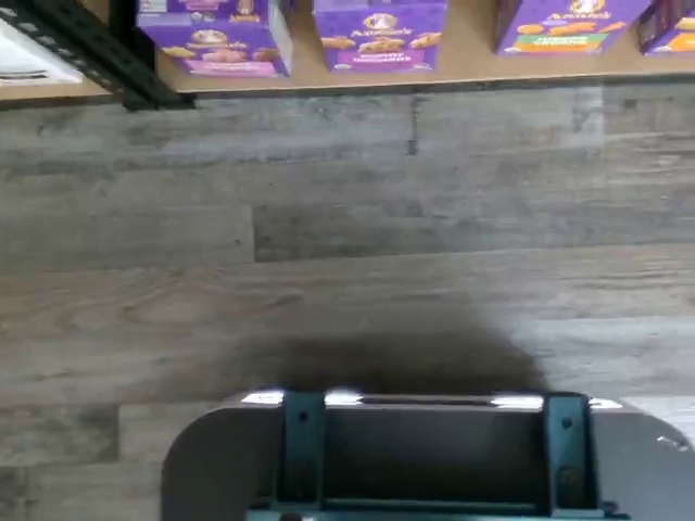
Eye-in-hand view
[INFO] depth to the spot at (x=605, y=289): 0.92m
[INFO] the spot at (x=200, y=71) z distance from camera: 0.85m
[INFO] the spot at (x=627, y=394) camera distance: 0.92m
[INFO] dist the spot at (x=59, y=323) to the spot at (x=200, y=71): 0.42m
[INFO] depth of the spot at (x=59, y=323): 0.96m
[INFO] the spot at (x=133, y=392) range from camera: 0.95m
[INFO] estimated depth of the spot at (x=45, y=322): 0.96m
